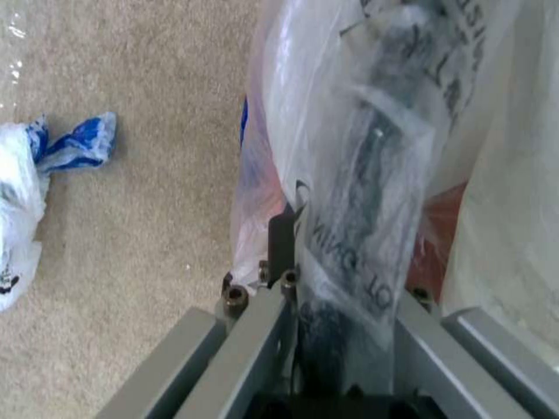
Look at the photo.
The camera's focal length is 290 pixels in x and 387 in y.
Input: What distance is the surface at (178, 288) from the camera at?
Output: 0.329 metres
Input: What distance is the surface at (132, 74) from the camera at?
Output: 0.300 metres
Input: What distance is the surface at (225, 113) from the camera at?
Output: 0.311 metres
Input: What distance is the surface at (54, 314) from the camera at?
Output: 0.327 metres
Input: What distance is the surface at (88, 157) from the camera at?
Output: 0.287 metres
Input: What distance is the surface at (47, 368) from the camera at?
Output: 0.335 metres
